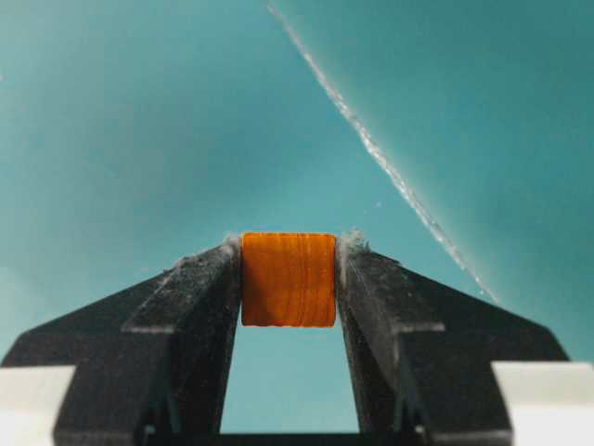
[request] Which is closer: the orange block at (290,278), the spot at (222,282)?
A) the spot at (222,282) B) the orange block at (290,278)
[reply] A
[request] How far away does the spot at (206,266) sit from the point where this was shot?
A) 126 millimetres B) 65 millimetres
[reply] A
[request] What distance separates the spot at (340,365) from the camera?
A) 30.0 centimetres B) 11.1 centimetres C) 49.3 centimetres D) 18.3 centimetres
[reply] A
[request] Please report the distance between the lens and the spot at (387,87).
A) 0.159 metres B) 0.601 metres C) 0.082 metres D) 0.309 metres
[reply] D
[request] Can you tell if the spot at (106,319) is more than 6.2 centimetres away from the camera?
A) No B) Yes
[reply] B
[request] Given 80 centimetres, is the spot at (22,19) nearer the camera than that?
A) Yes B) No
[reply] A
